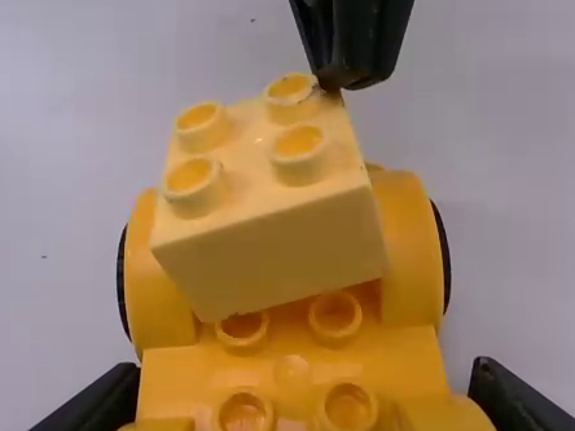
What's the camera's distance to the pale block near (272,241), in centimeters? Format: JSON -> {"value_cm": 7.5}
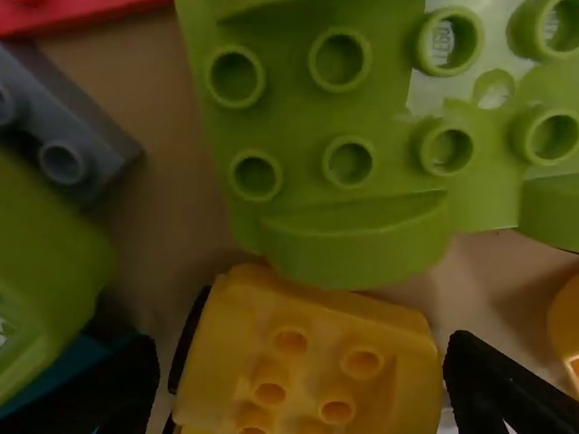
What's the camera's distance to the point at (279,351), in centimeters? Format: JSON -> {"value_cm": 8.3}
